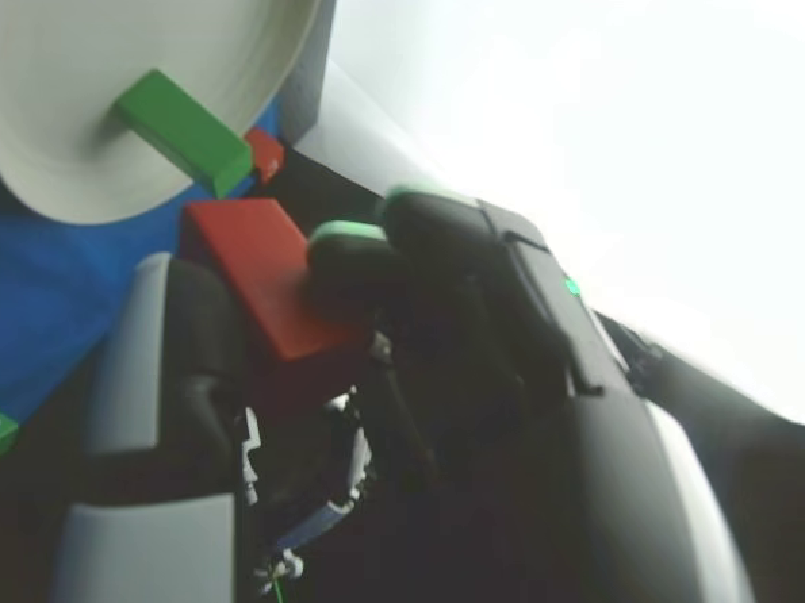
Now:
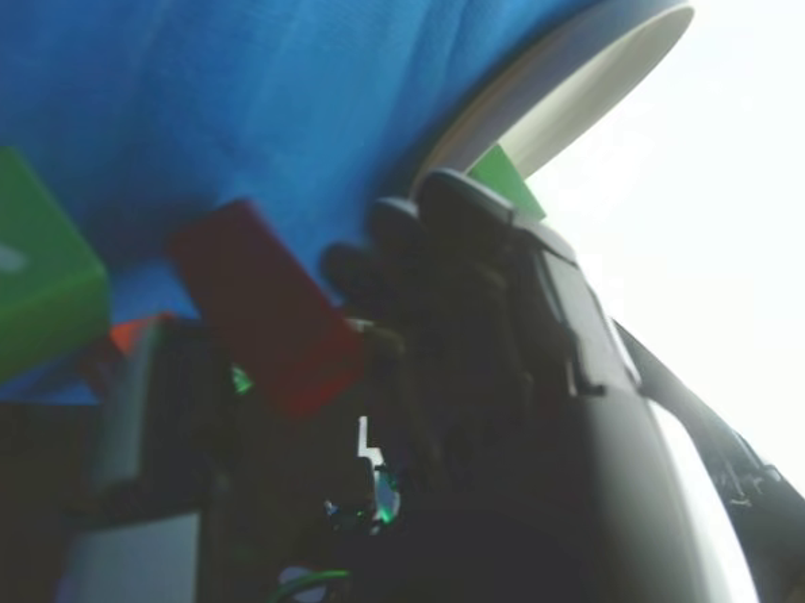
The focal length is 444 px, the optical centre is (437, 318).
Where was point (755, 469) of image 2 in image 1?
[641, 352]
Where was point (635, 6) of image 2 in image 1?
out of view
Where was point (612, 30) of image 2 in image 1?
out of view
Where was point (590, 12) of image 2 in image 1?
out of view
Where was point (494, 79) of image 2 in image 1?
out of view
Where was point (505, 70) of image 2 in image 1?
out of view
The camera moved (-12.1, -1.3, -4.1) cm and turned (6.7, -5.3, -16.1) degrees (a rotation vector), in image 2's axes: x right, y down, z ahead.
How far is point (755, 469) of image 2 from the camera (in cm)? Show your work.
Same point in image 1: (641, 352)
Lens distortion: small
With the camera's turn undone = (641, 352) rotated by (-6.7, 5.3, 16.1) degrees = (672, 473)
Disparity in x = 672 - 755 = -83 px
Pixels from centre = 672 - 437 = 235 px
Depth = (focal length · move right - pixels from centre · move ahead) / disparity = (444 · (-12.1) - 235 · (-4.1)) / (-83) = (-5372.4 - (-963.5)) / (-83) = -4408.9 / (-83) = 53.1 cm
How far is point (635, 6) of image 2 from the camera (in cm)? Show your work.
Same point in image 1: out of view, so can't triangulate
Depth ≈ 17.7 cm
